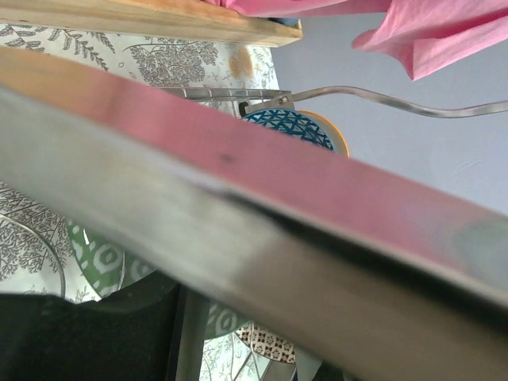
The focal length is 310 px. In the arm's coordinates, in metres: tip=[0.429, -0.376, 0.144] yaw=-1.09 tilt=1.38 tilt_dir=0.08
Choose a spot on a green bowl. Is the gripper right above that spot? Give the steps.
Green bowl: pixel (104, 257)
Spot straight below the gripper: (77, 244)
Offset right in the image ≈ -0.012 m (measured parallel to the ground, though from here the point appears right of the landing spot)
Offset up in the image ≈ -0.011 m
Image right, in the arm's axes = (cos(yaw), sin(yaw)) = (cos(-1.09), sin(-1.09)) = (0.462, -0.887)
Image up, in the arm's axes = (-sin(yaw), cos(yaw)) = (0.887, 0.462)
Move = offset right * image right + offset up * image up = -0.012 * (0.462, -0.887) + (-0.011) * (0.887, 0.462) = (-0.015, 0.006) m
Goal = tip + move = (0.429, -0.376) + (-0.015, 0.006) = (0.414, -0.370) m
Length of the move = sqrt((-0.015)^2 + 0.006^2) = 0.016 m
Lined up (within 0.02 m)? 0.016 < 0.02, so yes
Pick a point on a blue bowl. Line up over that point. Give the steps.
Blue bowl: pixel (294, 128)
Spot straight below the gripper: (77, 244)
Offset right in the image ≈ 0.106 m
Offset up in the image ≈ 0.106 m
Image right, in the arm's axes = (cos(yaw), sin(yaw)) = (cos(-1.09), sin(-1.09)) = (0.462, -0.887)
Image up, in the arm's axes = (-sin(yaw), cos(yaw)) = (0.887, 0.462)
Move = offset right * image right + offset up * image up = 0.106 * (0.462, -0.887) + 0.106 * (0.887, 0.462) = (0.143, -0.045) m
Goal = tip + move = (0.429, -0.376) + (0.143, -0.045) = (0.572, -0.421) m
Length of the move = sqrt(0.143^2 + (-0.045)^2) = 0.150 m
Lined up before the move (within 0.02 m)? 0.150 >= 0.02, so no
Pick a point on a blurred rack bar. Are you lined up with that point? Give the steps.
Blurred rack bar: pixel (239, 230)
Spot straight below the gripper: (77, 244)
Offset right in the image ≈ -0.072 m (measured parallel to the ground, though from here the point appears right of the landing spot)
Offset up in the image ≈ -0.010 m (measured parallel to the ground, though from here the point appears above the landing spot)
Image right, in the arm's axes = (cos(yaw), sin(yaw)) = (cos(-1.09), sin(-1.09)) = (0.462, -0.887)
Image up, in the arm's axes = (-sin(yaw), cos(yaw)) = (0.887, 0.462)
Move = offset right * image right + offset up * image up = -0.072 * (0.462, -0.887) + (-0.010) * (0.887, 0.462) = (-0.042, 0.059) m
Goal = tip + move = (0.429, -0.376) + (-0.042, 0.059) = (0.387, -0.317) m
Length of the move = sqrt((-0.042)^2 + 0.059^2) = 0.072 m
Lined up (within 0.02 m)? 0.072 >= 0.02, so no
